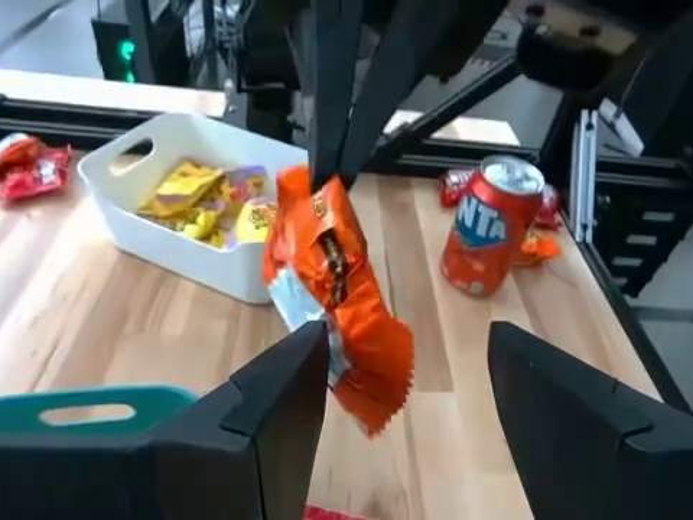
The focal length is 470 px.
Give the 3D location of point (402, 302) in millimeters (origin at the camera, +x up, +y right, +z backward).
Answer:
(-40, 52, -434)

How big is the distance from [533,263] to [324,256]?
0.428m

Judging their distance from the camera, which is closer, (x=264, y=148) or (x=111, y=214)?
(x=111, y=214)

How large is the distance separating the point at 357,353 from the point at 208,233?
36.4 centimetres

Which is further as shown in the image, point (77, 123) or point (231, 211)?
point (77, 123)

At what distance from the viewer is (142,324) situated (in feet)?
1.274

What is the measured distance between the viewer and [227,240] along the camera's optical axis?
17.19 inches

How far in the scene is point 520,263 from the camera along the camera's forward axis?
0.484 m

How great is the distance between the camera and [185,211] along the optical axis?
1.493ft

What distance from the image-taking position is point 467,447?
1.098 ft

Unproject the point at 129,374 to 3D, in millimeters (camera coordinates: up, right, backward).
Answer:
(-85, -161, -354)

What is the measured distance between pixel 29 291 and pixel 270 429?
424 millimetres

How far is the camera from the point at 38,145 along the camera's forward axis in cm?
52.1

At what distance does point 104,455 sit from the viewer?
0.117ft

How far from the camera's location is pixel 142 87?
685mm

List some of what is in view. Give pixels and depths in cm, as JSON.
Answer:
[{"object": "orange candy packet", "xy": [332, 282], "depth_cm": 10.8}]

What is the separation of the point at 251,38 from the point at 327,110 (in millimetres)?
407

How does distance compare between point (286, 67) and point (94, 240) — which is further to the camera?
point (286, 67)
